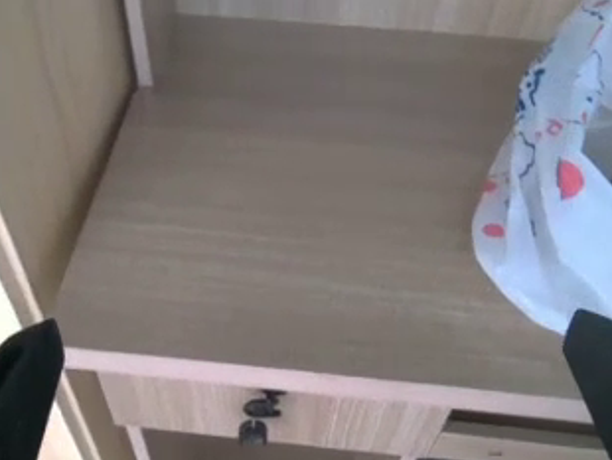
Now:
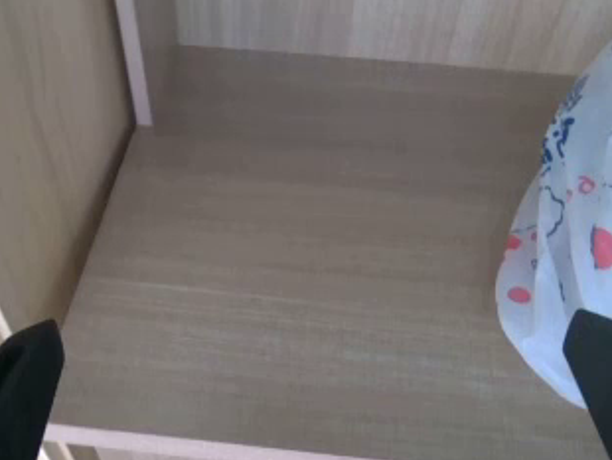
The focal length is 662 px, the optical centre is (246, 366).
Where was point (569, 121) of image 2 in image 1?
[540, 72]
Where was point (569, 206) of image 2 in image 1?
[539, 147]
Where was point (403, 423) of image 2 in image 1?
[386, 346]
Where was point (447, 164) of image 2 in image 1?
[430, 121]
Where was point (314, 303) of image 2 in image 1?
[304, 242]
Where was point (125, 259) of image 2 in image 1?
[127, 204]
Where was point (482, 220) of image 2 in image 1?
[463, 170]
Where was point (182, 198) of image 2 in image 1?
[181, 150]
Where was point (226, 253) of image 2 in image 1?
[221, 199]
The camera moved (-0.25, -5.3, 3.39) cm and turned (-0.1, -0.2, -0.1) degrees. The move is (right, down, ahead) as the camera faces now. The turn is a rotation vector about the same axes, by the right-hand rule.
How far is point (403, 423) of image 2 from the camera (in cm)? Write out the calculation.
Match in image 1: (386, 346)
Lens distortion: small
Corrected for the turn = (386, 346) rotated by (0.1, 0.2, 0.1) degrees = (388, 345)
Shift in y = 345 − 423 = -78 px
Pixels from centre = 345 − 366 = -21 px
Depth = (focal length × move down − pixels from centre × move ahead) ÷ shift = (662 × (-5.3) − (-21) × 3.39) ÷ (-78) = (-3508.6 − (-71.19)) ÷ (-78) = -3437.41 ÷ (-78) = 44.1 cm
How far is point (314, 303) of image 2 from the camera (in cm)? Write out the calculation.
Match in image 1: (304, 242)
Lens distortion: small
Corrected for the turn = (304, 242) rotated by (0.1, 0.2, 0.1) degrees = (307, 241)
Shift in y = 241 − 303 = -62 px
Pixels from centre = 241 − 366 = -125 px
Depth = (focal length × move down − pixels from centre × move ahead) ÷ shift = (662 × (-5.3) − (-125) × 3.39) ÷ (-62) = (-3508.6 − (-423.75)) ÷ (-62) = -3084.85 ÷ (-62) = 49.8 cm
